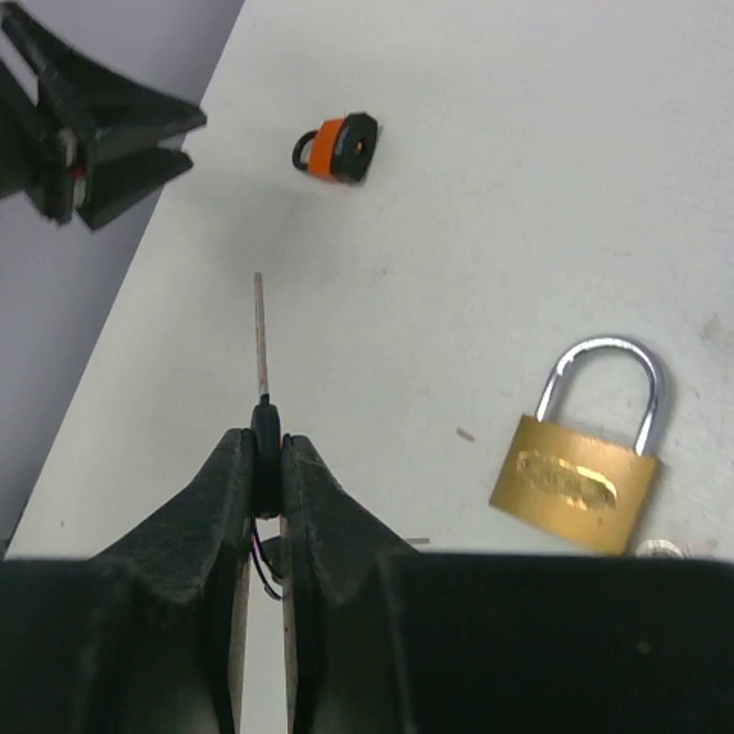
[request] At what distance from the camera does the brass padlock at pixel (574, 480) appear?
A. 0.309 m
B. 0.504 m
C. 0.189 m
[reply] A
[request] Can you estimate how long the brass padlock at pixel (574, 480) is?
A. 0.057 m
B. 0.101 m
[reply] B
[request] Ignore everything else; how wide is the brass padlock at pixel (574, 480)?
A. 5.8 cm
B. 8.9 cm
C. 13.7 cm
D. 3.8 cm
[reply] A
